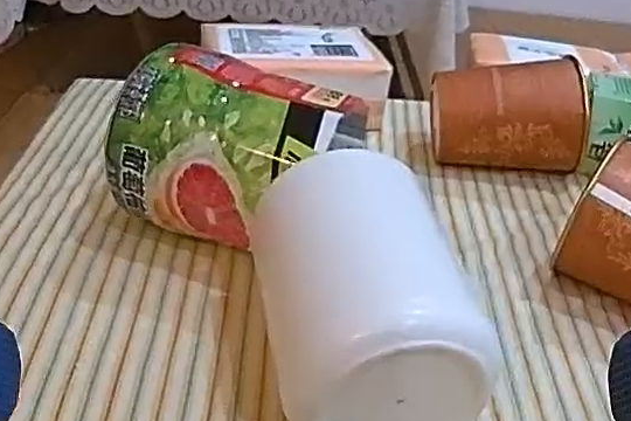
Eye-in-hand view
the orange paper cup at (522,111), width
Use cm. Tell me briefly.
To grasp the orange paper cup at (522,111), the gripper must open about 5.9 cm.
Next: overall length of the orange paper cup at (522,111). Use cm. Tell me briefly.
At its longest, the orange paper cup at (522,111) measures roughly 8.9 cm.
How much distance separates the camera from the orange paper cup at (522,111), in cm? Tell me briefly.
The orange paper cup at (522,111) appears at a camera distance of 39.1 cm.
